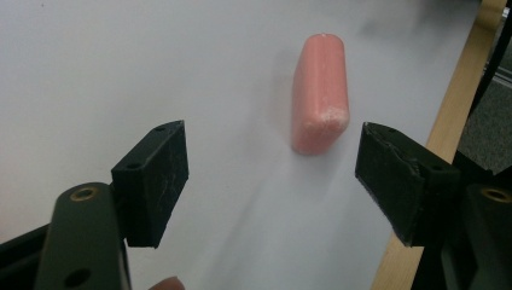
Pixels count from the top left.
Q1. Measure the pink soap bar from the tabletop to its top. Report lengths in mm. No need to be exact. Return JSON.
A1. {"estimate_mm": 55}

